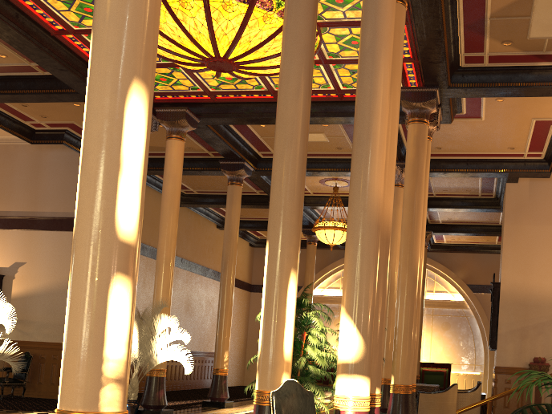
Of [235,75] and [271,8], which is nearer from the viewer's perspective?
[271,8]

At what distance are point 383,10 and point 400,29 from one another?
91cm

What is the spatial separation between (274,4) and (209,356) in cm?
1765

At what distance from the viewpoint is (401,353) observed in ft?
36.6

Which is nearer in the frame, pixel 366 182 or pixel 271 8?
pixel 366 182

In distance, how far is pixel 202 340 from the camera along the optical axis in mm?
25042

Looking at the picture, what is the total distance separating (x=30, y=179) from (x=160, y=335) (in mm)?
7011

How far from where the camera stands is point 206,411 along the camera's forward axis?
1505 centimetres

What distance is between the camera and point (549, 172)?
1605 cm

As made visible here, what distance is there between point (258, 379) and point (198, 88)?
26.4ft

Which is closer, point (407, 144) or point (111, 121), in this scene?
point (111, 121)

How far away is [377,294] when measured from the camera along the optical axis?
7.57 m

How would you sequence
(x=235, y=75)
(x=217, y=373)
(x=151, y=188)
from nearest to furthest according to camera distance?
(x=235, y=75)
(x=217, y=373)
(x=151, y=188)

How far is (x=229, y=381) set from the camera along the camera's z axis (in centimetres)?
2770

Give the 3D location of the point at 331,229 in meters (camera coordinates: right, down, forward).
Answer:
(1.51, 0.60, 18.96)

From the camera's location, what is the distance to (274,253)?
7.11 metres

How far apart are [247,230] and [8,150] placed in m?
9.89

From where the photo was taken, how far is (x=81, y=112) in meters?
15.9

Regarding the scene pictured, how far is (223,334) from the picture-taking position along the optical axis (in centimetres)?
1654

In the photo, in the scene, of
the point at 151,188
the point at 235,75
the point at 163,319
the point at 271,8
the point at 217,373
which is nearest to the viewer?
the point at 271,8

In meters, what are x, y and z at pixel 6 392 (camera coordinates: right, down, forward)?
(-6.37, 4.46, 17.02)

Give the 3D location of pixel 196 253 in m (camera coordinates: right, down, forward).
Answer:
(-2.70, 1.62, 24.63)

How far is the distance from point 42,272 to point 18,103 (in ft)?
13.5
